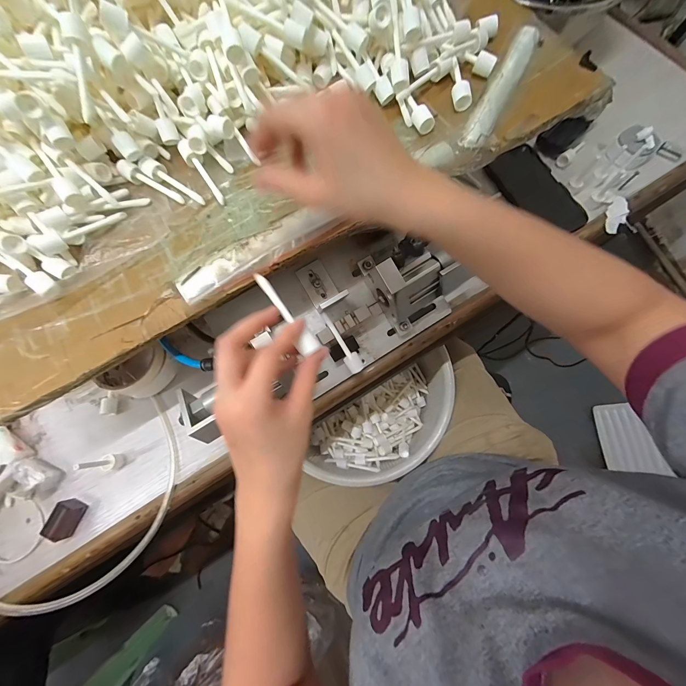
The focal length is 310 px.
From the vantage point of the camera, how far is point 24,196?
298mm

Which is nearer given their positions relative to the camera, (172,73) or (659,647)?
(659,647)

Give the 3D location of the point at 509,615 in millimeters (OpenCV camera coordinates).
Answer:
(98, 161, 182)

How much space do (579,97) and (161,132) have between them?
0.452 m

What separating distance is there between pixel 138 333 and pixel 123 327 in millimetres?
18

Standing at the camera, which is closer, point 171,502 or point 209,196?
point 209,196

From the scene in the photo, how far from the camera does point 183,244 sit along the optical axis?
31.6cm

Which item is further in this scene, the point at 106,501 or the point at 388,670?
the point at 106,501

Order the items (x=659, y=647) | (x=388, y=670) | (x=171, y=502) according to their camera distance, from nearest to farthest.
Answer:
1. (x=659, y=647)
2. (x=388, y=670)
3. (x=171, y=502)

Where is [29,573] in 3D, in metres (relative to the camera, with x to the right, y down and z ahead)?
(-0.370, 0.272, 0.364)

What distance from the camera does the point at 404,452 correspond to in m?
0.558

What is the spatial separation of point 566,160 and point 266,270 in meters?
0.515

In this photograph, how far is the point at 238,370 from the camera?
214 millimetres

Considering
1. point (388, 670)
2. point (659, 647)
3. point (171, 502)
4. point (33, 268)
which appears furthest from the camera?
point (171, 502)

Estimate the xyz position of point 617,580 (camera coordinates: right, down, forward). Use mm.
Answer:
(147, 127, 165)

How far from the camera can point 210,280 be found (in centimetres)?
28.9

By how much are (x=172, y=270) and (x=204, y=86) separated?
19.7cm

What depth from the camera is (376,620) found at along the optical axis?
229 millimetres

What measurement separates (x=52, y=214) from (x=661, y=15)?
6.058ft

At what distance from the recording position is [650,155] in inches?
19.23

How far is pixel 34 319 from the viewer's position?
307 mm

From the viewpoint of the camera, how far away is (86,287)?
312 mm

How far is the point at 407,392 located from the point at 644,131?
0.562 m
